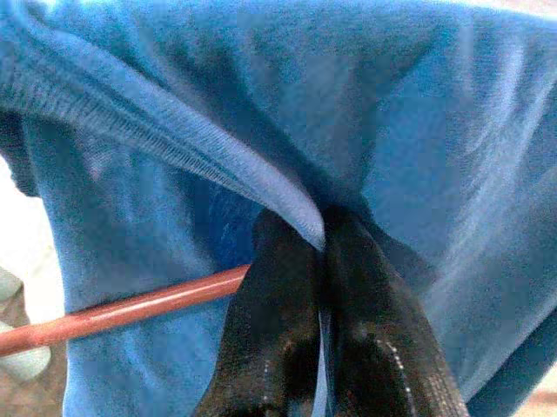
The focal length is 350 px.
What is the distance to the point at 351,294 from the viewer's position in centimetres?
6.2

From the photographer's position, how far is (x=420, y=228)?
90mm

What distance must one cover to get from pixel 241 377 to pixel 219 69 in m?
0.053

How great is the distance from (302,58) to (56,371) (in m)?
0.956

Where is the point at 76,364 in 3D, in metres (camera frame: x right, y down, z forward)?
(-0.063, 0.050, 0.110)

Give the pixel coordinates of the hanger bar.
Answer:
(122,308)

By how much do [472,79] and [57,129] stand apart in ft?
0.263

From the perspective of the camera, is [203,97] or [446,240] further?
[446,240]

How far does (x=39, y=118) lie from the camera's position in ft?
0.212

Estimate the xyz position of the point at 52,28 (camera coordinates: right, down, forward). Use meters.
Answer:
(-0.036, -0.028, 0.057)

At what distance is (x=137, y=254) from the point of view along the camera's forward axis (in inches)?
3.72

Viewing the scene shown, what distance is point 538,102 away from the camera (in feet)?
0.234

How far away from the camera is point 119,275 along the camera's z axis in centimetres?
9.6

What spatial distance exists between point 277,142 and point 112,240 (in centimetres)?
4.9

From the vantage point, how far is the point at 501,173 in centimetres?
8.5

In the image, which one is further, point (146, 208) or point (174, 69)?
point (146, 208)

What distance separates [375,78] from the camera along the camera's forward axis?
70 millimetres

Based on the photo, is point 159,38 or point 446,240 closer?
point 159,38
